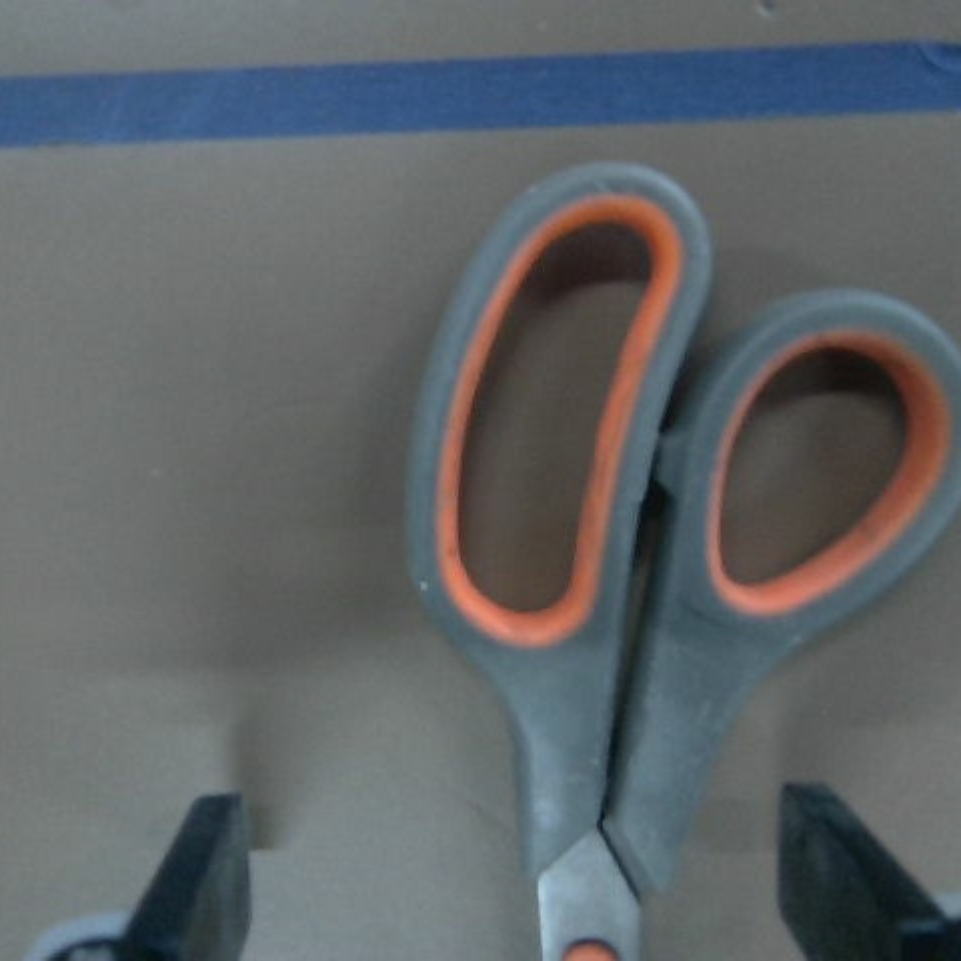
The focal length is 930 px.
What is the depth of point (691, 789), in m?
0.144
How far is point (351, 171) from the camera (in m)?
0.138
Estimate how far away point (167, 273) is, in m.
0.140
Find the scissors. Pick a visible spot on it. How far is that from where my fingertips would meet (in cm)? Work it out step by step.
Where the fingertips would meet: at (507, 818), depth ≈ 16.0 cm
Scissors: at (619, 729), depth ≈ 14.3 cm
Forward = object depth − fingertip depth = 14.3 − 16.0 = -1.7 cm
Right of the fingertips ≈ 1.6 cm
Down from the fingertips ≈ -2.0 cm
Straight-line distance = √(forward² + right² + down²) = √((-1.7)² + 1.6² + (-2.0)²) = 3.1 cm
